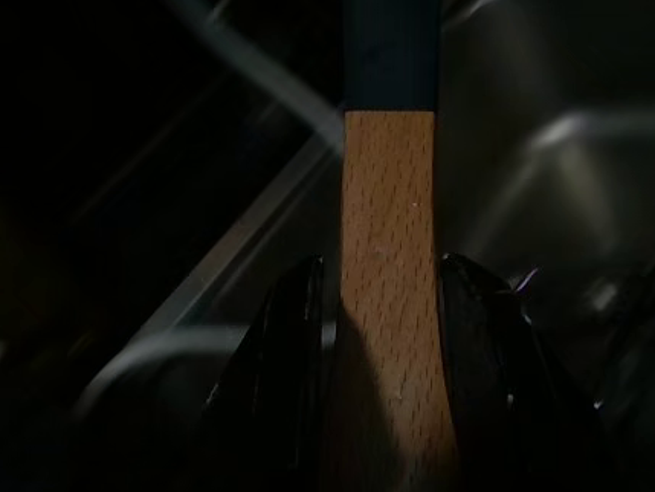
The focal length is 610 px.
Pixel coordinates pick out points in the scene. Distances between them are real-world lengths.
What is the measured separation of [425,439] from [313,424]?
0.080 feet

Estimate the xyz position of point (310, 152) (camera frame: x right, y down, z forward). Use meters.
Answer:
(-0.014, -0.080, 0.517)

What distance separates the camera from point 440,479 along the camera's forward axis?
88 millimetres

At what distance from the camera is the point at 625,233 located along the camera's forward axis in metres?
0.552

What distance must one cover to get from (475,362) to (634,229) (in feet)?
1.738

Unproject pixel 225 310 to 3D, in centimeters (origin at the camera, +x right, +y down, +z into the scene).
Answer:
(-7.6, 4.8, 45.8)

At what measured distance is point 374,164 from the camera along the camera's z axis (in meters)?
0.110

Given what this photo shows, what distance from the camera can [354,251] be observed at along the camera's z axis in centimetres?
10.5

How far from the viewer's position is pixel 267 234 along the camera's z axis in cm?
48.8

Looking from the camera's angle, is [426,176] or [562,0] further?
[562,0]

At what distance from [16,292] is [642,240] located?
509mm

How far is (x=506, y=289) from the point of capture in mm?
97

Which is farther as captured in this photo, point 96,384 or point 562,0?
point 562,0

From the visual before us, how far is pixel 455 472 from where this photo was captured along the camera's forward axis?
0.088 metres

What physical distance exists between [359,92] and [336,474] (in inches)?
2.57

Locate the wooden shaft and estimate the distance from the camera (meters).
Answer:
(387, 233), 0.105 meters

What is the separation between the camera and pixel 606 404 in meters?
0.443

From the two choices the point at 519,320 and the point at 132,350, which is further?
the point at 132,350
